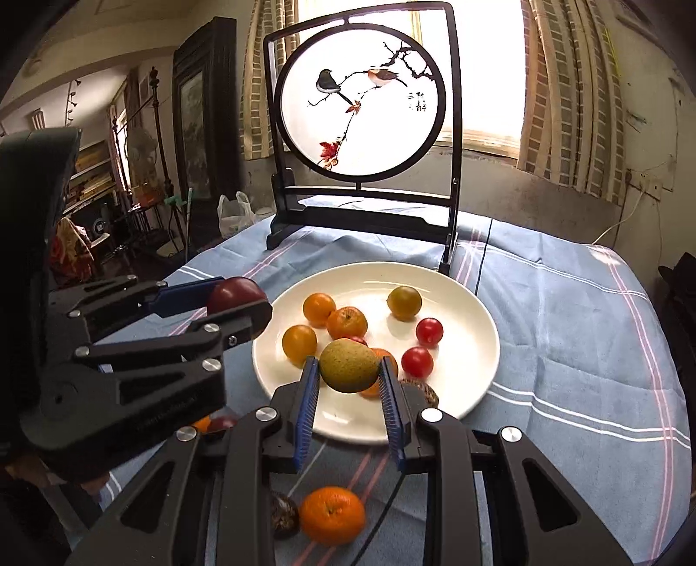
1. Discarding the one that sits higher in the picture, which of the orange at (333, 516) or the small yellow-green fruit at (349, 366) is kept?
the orange
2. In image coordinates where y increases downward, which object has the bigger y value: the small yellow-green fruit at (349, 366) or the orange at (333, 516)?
the orange
